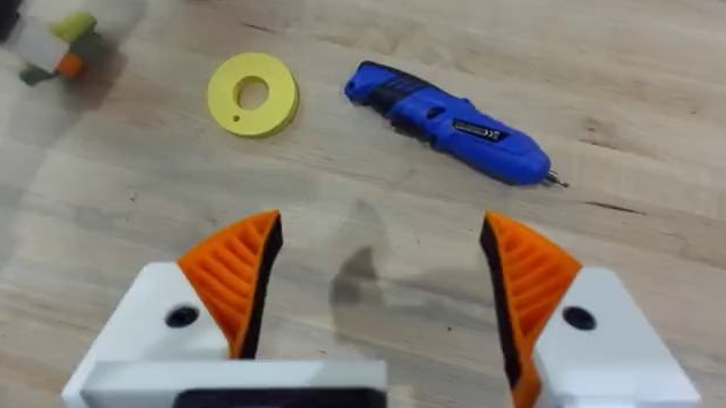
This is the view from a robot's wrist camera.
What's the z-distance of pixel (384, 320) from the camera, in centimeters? The distance between the lens and pixel (384, 320) is 40.1cm.
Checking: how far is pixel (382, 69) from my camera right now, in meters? In camera coordinates, pixel (382, 69) has a depth of 0.408m.
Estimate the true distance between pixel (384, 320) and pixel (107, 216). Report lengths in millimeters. Between pixel (384, 320) and pixel (107, 216), the distance is 297mm.
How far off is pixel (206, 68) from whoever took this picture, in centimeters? From the viewpoint of this photo, pixel (206, 68) is 45.0cm away.
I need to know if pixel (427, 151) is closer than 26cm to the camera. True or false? False
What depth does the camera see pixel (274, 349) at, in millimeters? From the lens, pixel (274, 349) is about 401mm away.
